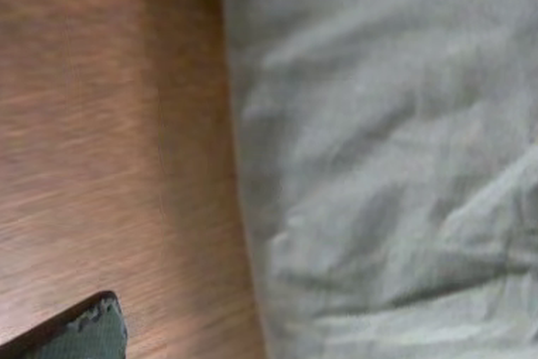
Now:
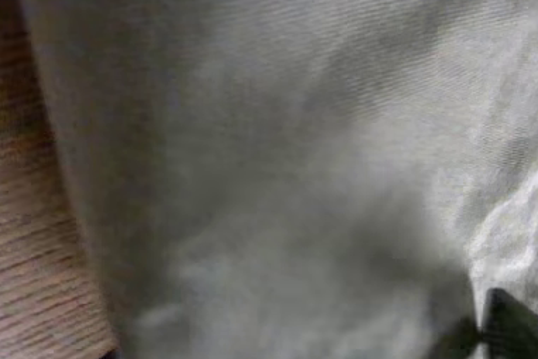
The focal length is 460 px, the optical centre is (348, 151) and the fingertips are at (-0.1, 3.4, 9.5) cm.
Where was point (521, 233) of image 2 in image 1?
[486, 232]
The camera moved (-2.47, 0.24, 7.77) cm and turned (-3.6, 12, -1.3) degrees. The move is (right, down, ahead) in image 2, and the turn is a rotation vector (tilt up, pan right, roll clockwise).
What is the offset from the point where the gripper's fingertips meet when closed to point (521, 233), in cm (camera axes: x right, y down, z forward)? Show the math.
Match in image 1: (486, 232)
Lens distortion: small
With the camera's turn undone = (486, 232) rotated by (3.6, -12, 1.3) degrees = (384, 202)
Disparity in x = 384 - 521 = -137 px
Pixels from centre = 384 - 348 = 36 px
Depth = (focal length * move right - pixels from centre * move ahead) / disparity = (460 * (-2.47) - 36 * 7.77) / (-137) = (-1136.2 - 279.72) / (-137) = -1415.92 / (-137) = 10.3 cm
Right of the camera = (x - centre x) * depth / focal length = (521 - 348) * 10.3 / 460 = 3.9 cm
Down from the camera = (y - centre y) * depth / focal length = (233 - 151) * 10.3 / 460 = 1.8 cm
Offset = (right, down, depth) - fingertips = (3.9, 1.8, 10.3) - (-0.1, 3.4, 9.5) = (4.0, -1.6, 0.8) cm
Between the fingers? maybe
